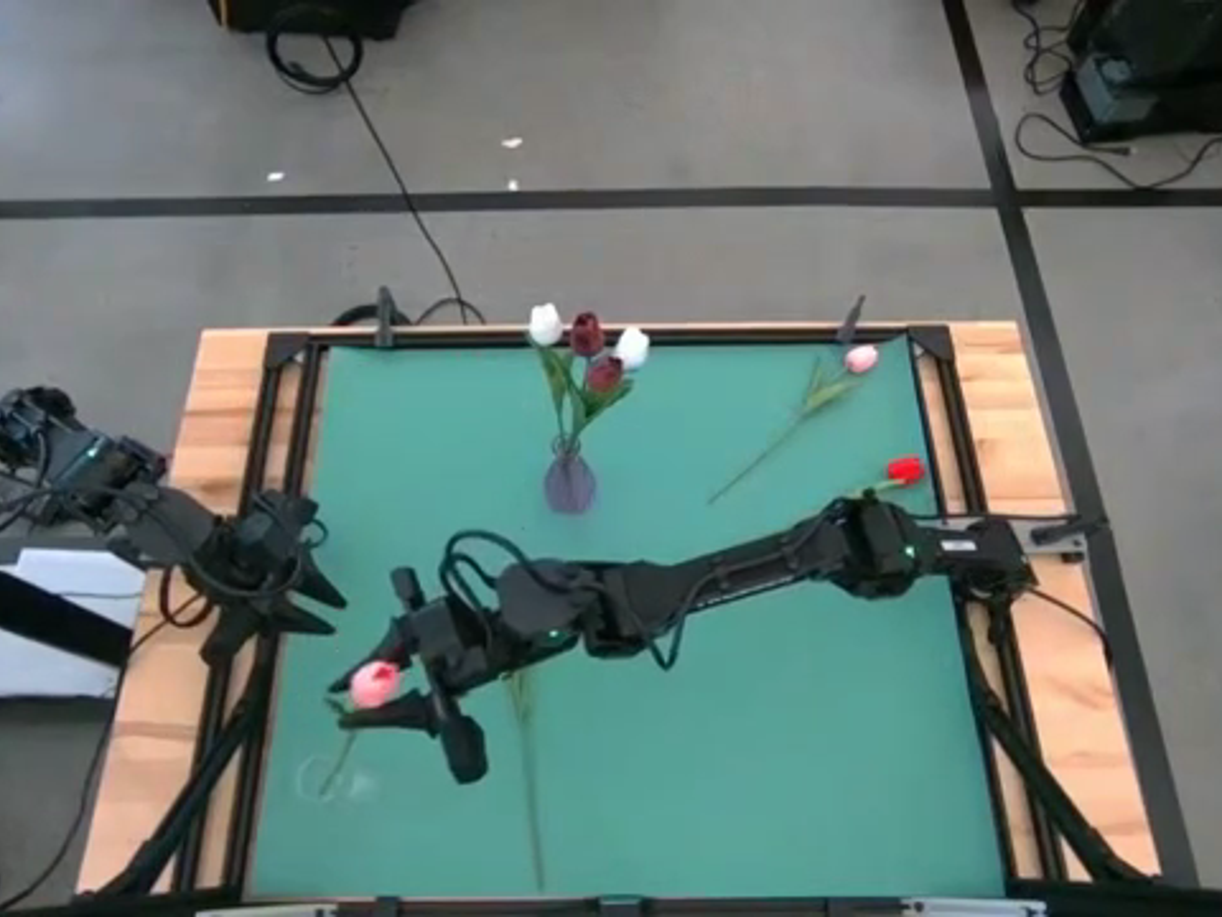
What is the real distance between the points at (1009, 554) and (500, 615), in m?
0.580
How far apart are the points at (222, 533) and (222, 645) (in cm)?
10.7
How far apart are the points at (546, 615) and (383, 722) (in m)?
0.168
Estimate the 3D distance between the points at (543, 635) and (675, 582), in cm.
13.4
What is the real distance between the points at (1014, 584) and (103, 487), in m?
0.926
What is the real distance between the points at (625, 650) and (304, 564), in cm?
34.4
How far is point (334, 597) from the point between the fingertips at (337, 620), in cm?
2.3
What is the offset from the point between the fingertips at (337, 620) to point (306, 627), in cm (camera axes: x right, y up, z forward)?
-2.0, -0.1, -3.0
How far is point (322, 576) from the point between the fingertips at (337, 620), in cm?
4.6
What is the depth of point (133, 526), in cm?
65.6
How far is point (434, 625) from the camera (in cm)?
61.5
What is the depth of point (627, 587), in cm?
69.7
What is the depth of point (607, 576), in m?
0.702
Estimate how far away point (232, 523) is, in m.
0.765
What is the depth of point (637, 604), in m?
0.690
